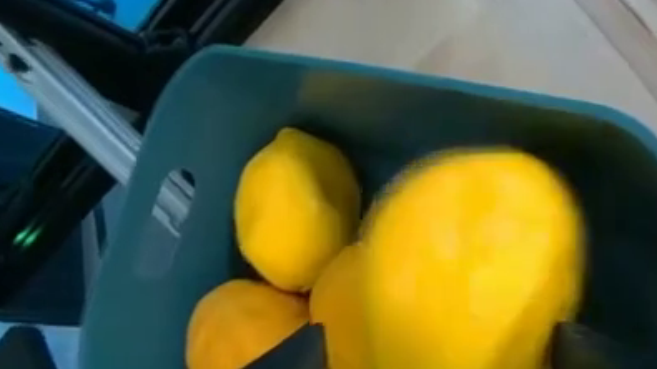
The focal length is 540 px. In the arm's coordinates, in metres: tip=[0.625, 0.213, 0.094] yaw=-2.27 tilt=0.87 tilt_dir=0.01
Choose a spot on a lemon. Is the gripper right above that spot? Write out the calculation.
Lemon: pixel (473, 301)
Spot straight below the gripper: (451, 344)
Gap right in the image ≈ 0.006 m
Gap up in the image ≈ 0.008 m
Image right, in the arm's axes = (cos(yaw), sin(yaw)) = (cos(-2.27), sin(-2.27)) = (-0.644, -0.765)
Image up, in the arm's axes = (-sin(yaw), cos(yaw)) = (0.765, -0.644)
Move = gap right × image right + gap up × image up = 0.006 × (-0.644, -0.765) + 0.008 × (0.765, -0.644) = (0.002, -0.010) m
Target = tip + move = (0.625, 0.213) + (0.002, -0.010) = (0.627, 0.203) m
Distance to move = √(0.002² + (-0.010)²) = 0.010 m
Lined up (within 0.02 m)? 0.010 < 0.02, so yes
